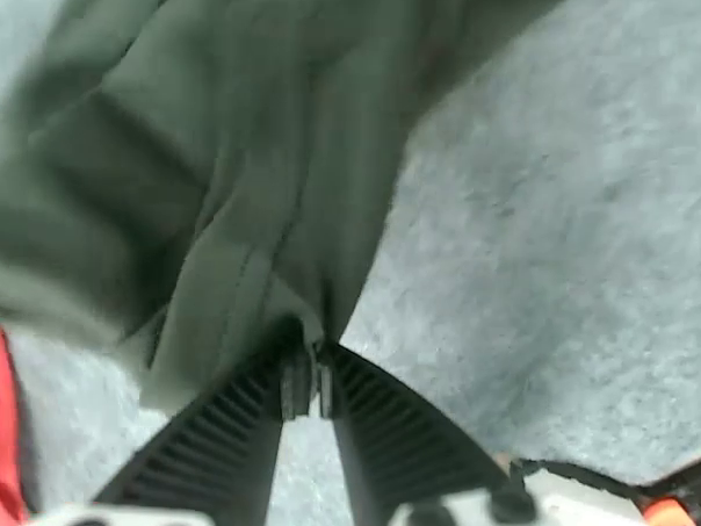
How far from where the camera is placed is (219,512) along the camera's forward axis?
8.0cm

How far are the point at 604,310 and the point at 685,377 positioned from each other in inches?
1.94

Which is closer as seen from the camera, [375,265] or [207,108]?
[207,108]

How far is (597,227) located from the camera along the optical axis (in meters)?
0.189

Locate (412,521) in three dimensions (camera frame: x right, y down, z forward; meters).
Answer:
(0.009, 0.036, 0.073)

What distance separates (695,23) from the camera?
165 millimetres

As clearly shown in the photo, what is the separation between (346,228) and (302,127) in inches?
1.30

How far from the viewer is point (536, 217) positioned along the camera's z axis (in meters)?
0.188

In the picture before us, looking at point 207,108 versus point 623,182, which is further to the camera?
point 623,182

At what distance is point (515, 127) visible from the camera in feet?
0.576

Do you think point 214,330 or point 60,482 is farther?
point 60,482

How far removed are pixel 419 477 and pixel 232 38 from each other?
0.126 metres

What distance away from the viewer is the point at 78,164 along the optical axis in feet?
0.502

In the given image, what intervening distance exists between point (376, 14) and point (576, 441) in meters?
0.187

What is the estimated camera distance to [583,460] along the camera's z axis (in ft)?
0.751

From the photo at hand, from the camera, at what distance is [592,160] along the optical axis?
18.0 centimetres

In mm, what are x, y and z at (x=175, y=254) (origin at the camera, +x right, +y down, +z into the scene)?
(-54, -3, 162)

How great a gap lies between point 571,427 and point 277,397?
0.158 meters

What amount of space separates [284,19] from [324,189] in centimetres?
4.9

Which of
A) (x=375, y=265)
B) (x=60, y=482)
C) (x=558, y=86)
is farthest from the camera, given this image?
(x=60, y=482)

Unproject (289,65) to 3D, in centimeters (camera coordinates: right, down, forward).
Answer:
(-1.8, -5.7, 15.2)

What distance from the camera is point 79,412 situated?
214 millimetres

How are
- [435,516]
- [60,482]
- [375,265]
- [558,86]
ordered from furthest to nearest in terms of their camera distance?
[60,482]
[375,265]
[558,86]
[435,516]
